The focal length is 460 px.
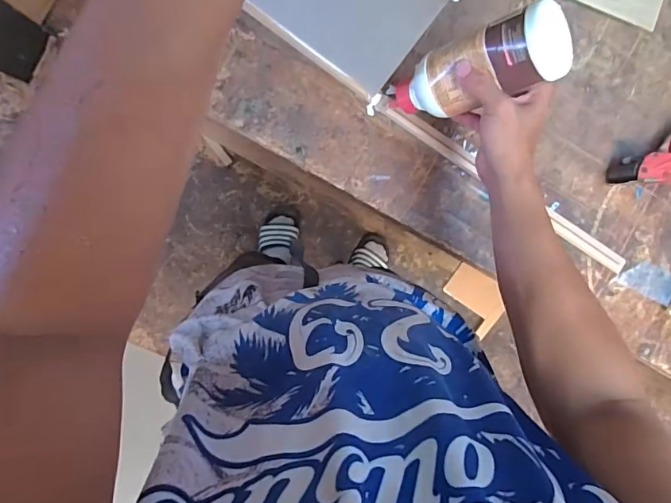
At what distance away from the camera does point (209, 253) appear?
1.457 metres

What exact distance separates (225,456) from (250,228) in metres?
1.198

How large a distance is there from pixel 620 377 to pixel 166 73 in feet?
1.268

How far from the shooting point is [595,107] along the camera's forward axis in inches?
23.49

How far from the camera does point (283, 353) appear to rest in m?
0.384

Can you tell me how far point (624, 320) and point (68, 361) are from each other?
26.82 inches

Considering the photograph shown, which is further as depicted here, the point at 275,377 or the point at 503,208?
the point at 503,208

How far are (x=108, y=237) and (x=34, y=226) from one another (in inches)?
1.11

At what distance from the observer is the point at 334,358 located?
34.9cm

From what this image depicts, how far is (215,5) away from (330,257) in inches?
51.17

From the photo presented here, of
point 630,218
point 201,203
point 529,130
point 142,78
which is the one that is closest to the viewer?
point 142,78

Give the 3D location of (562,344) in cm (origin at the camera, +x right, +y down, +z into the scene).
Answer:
(19.5, 8.0, 38.1)

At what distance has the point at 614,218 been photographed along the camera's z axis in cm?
61.6

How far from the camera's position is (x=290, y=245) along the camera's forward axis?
4.772 feet

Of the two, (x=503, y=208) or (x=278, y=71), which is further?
(x=278, y=71)

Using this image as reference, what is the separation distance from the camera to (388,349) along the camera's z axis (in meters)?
0.358

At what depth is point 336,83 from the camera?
0.567m

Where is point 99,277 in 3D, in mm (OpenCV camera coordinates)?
(-107, 12, 217)

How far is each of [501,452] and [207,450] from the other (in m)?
0.183

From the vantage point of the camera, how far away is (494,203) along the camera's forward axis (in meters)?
0.452

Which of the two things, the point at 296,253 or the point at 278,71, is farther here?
the point at 296,253

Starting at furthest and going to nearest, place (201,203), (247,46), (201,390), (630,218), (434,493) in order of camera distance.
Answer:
(201,203) > (630,218) > (247,46) > (201,390) > (434,493)

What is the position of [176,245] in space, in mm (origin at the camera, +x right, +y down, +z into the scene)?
(-480, -20, 1423)
